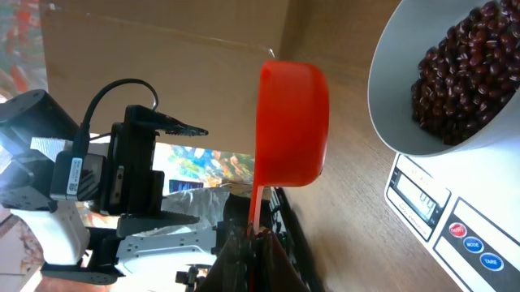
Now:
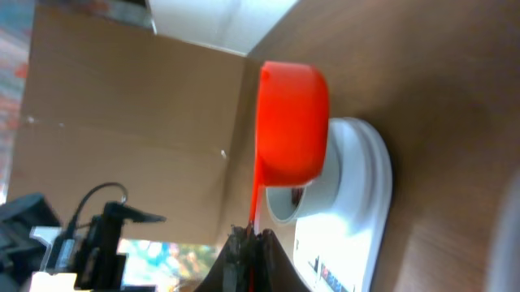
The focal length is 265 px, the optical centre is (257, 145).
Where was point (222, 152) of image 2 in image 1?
[270, 51]
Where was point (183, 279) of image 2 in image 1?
[225, 179]
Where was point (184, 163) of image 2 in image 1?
[225, 64]
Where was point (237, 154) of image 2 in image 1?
[289, 54]
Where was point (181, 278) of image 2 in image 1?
[224, 178]
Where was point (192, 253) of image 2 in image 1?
[233, 157]
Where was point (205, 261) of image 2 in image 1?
[246, 165]
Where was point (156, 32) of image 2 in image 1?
out of view
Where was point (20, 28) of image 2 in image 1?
out of view
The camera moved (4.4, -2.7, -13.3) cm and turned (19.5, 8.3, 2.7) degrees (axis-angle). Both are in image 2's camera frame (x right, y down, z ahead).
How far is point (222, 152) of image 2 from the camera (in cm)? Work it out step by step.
Match in image 1: (270, 51)
Lens distortion: small
With the camera's turn undone = (270, 51) rotated by (-19.5, -8.3, -2.7) degrees = (229, 145)
Parallax in x = 229 - 222 = 7 px, too small to triangulate
Estimated depth: about 111.0 cm
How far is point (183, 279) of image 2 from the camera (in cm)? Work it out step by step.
Match in image 1: (225, 179)
Lens distortion: small
With the camera's turn undone = (225, 179) rotated by (-19.5, -8.3, -2.7) degrees = (183, 285)
Parallax in y = 285 - 279 = 6 px, too small to triangulate
Estimated depth: about 261.5 cm
